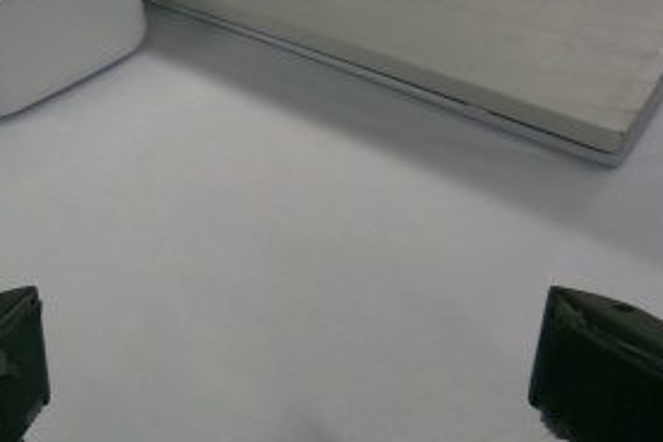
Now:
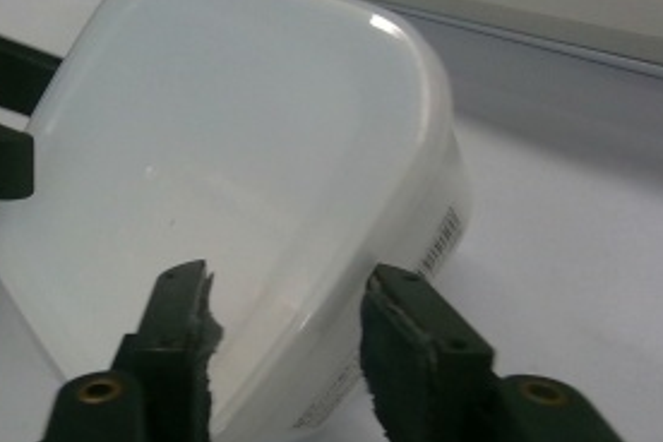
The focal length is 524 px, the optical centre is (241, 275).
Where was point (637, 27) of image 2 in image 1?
[355, 42]
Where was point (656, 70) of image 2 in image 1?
[368, 74]
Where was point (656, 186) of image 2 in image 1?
[357, 138]
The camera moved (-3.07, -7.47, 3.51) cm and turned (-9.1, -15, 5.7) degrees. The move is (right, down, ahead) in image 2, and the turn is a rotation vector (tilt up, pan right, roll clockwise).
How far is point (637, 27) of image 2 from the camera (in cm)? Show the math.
Same point in image 1: (355, 42)
Lens distortion: small
Without the rotation = (355, 42) rotated by (9.1, 15, -5.7) degrees = (497, -117)
Parallax in y = -117 - 27 = -144 px
Pixels from centre = -117 - 275 = -392 px
Depth = (focal length * move down - pixels from centre * move ahead) / parallax = (524 * (-7.47) - (-392) * 3.51) / (-144) = (-3914.28 - (-1375.92)) / (-144) = -2538.36 / (-144) = 17.6 cm
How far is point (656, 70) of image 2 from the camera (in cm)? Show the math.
Same point in image 1: (368, 74)
Lens distortion: small
Without the rotation = (368, 74) rotated by (9.1, 15, -5.7) degrees = (515, -80)
Parallax in y = -80 - 70 = -150 px
Pixels from centre = -80 - 275 = -355 px
Depth = (focal length * move down - pixels from centre * move ahead) / parallax = (524 * (-7.47) - (-355) * 3.51) / (-150) = (-3914.28 - (-1246.05)) / (-150) = -2668.23 / (-150) = 17.8 cm
